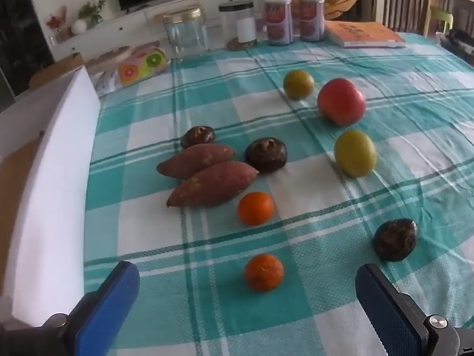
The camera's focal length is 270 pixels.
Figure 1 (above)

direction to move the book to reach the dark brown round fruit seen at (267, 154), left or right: left
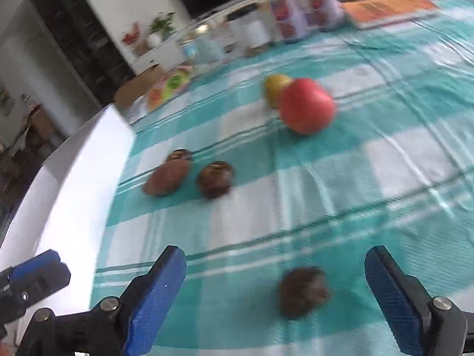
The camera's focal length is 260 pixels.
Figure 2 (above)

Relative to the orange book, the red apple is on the left in the image.
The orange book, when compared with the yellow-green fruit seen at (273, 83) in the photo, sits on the right.
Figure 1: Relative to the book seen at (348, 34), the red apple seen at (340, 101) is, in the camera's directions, 13.4 cm left, 27.2 cm down and 23.6 cm back.
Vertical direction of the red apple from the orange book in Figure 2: down
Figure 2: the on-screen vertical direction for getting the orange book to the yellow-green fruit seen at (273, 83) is down
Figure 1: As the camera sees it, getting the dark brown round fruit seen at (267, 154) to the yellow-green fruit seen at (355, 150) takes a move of 9.3 cm right, 0.2 cm up and 3.1 cm back.
